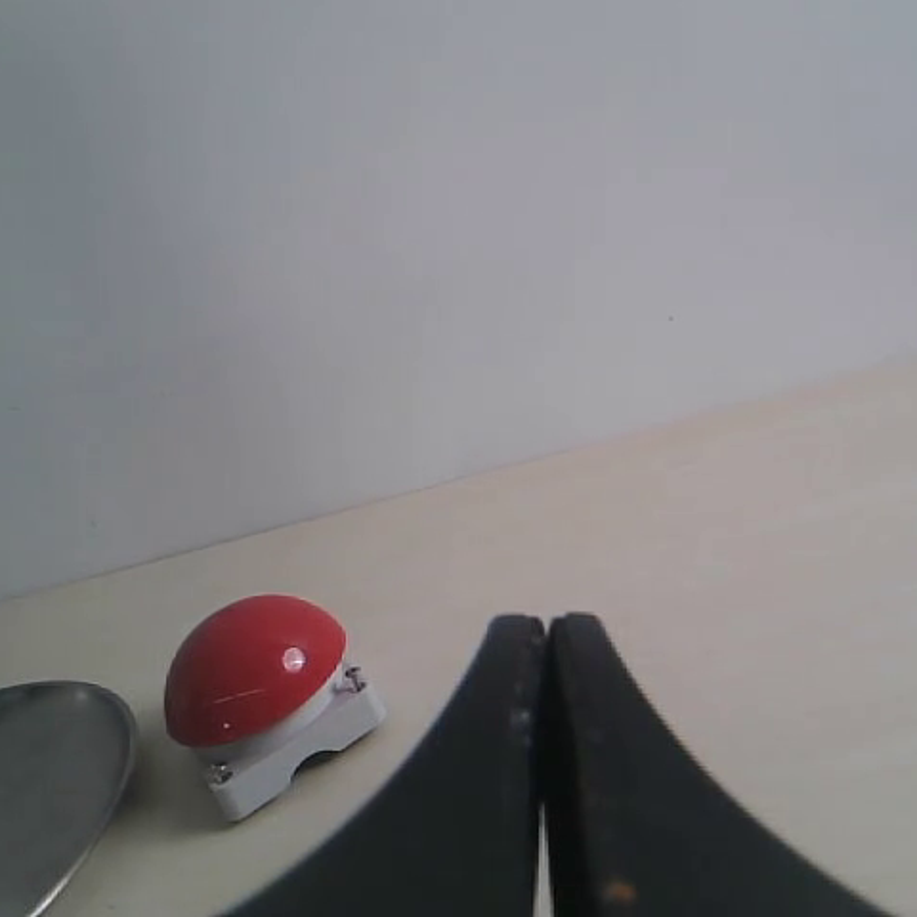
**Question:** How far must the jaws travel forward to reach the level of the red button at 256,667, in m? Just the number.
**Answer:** 0.274

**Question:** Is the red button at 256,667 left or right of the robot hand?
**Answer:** left

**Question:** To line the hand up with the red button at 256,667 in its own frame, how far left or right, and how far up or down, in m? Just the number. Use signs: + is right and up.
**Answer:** [-0.131, -0.188]

